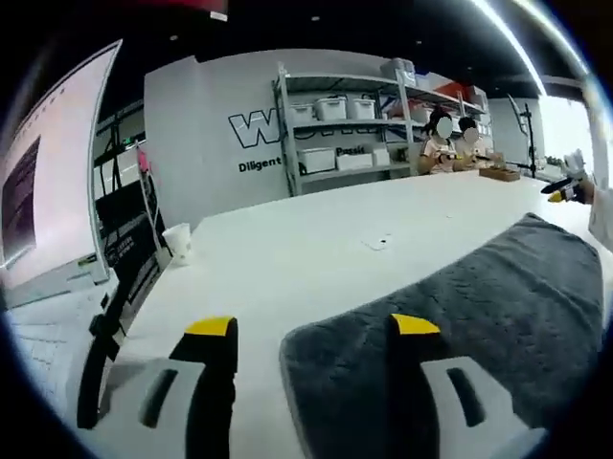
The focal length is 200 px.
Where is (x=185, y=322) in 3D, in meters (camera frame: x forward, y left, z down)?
(0.226, 0.178, 0.133)

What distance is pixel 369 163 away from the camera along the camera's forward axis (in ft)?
7.926

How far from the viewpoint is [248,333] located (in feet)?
0.686

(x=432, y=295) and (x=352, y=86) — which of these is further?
(x=352, y=86)

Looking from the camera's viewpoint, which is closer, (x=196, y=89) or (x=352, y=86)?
(x=196, y=89)

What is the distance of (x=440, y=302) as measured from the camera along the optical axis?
7.67 inches

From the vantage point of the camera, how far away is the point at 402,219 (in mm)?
468

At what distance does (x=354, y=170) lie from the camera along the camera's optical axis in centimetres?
219.5

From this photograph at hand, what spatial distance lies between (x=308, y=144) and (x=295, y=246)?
2353 mm

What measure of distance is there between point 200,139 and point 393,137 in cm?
273.9

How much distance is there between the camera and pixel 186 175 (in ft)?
6.879

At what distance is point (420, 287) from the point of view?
0.750 ft

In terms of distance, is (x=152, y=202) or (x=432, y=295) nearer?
(x=432, y=295)

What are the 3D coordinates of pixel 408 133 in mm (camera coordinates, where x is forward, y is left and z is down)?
(2085, -1207, -1188)

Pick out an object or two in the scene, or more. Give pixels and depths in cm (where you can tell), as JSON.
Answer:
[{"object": "white table", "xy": [316, 253], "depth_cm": 37.5}, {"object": "ceiling light strip", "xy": [517, 53]}]

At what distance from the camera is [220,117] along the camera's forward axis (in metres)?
2.036

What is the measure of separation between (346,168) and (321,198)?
1.593 meters

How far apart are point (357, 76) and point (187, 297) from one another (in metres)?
2.520
